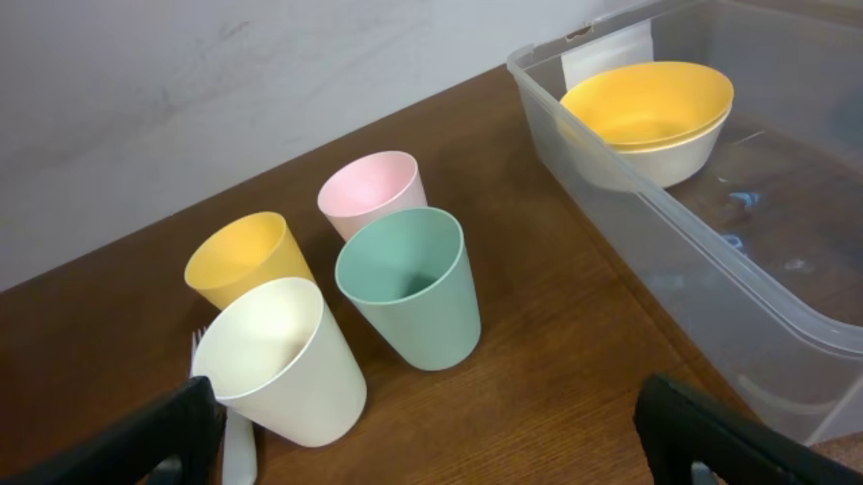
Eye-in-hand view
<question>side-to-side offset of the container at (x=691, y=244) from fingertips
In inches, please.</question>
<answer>Approximately 4.4 in to the right.</answer>
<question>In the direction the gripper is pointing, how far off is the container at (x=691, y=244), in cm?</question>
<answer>The container at (x=691, y=244): 9.9 cm.</answer>
